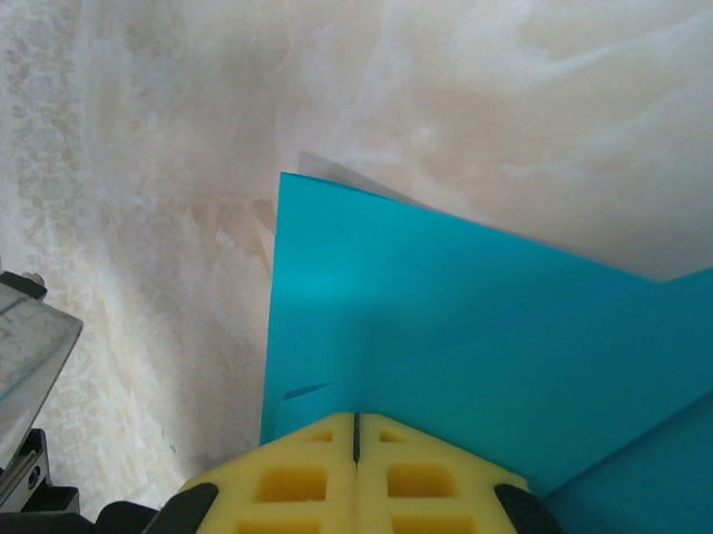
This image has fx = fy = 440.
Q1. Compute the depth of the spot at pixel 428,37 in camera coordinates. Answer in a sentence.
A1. That's 0.074m.

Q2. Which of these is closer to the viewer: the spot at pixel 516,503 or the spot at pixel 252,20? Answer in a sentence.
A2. The spot at pixel 516,503 is nearer.

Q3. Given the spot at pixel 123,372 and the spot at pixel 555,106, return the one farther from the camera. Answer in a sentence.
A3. The spot at pixel 123,372 lies farther out.

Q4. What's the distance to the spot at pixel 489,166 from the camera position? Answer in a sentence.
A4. The camera is 0.069m from the spot at pixel 489,166.

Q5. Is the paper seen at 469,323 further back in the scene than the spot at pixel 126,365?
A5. No.

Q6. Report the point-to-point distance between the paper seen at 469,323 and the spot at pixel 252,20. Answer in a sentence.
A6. It's about 0.091m.

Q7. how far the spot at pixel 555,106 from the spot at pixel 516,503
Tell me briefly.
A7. Close to 0.055m.

